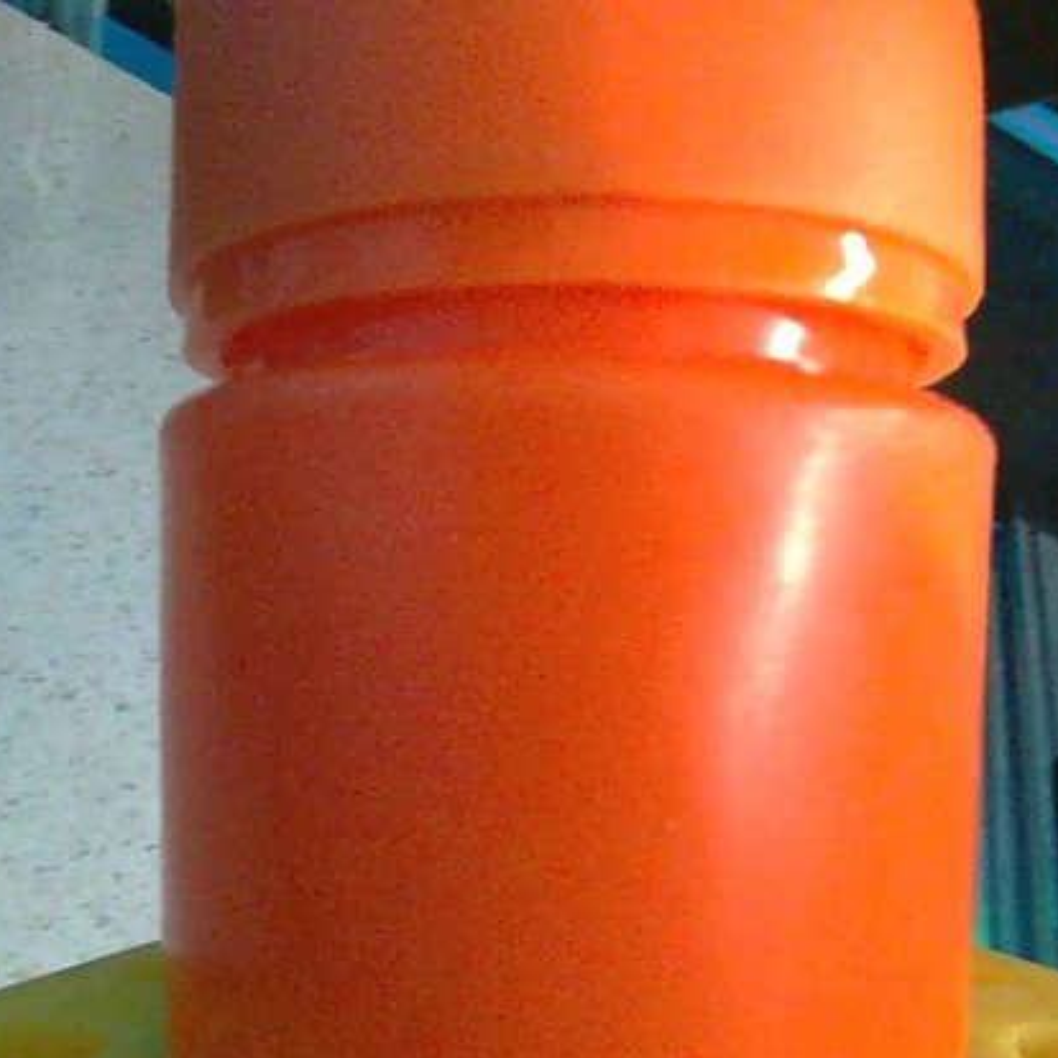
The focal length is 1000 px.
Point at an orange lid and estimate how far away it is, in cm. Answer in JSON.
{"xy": [775, 152], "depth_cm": 4.8}
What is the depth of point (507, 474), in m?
0.047
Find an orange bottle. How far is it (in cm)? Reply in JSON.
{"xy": [576, 509], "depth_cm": 4.7}
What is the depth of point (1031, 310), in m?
0.601
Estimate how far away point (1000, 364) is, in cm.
62.6
